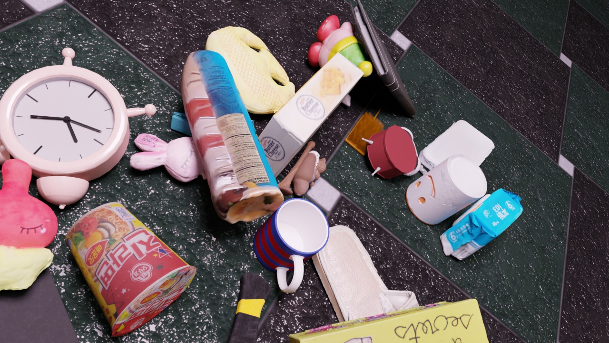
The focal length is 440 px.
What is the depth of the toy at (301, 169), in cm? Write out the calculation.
Edge pixels: (315, 143), (280, 190)
True size ≈ 8.7 cm
Size in pixels = sqrt((315 - 280)^2 + (190 - 143)^2) = 59 px
Distance from the camera = focal length * true size / size in pixels = 440 * 8.7 / 59 = 64.9 cm
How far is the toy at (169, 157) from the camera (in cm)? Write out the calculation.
Edge pixels: (129, 161), (202, 166)
True size ≈ 9.4 cm
Size in pixels = sqrt((202 - 129)^2 + (166 - 161)^2) = 73 px
Distance from the camera = focal length * true size / size in pixels = 440 * 9.4 / 73 = 56.7 cm
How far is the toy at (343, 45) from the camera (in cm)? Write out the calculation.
Edge pixels: (308, 62), (371, 62)
True size ≈ 10.8 cm
Size in pixels = 371 - 308 = 63 px
Distance from the camera = focal length * true size / size in pixels = 440 * 10.8 / 63 = 75.4 cm
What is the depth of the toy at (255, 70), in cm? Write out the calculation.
Edge pixels: (223, 27), (279, 109)
True size ≈ 15.6 cm
Size in pixels = sqrt((279 - 223)^2 + (109 - 27)^2) = 99 px
Distance from the camera = focal length * true size / size in pixels = 440 * 15.6 / 99 = 69.3 cm
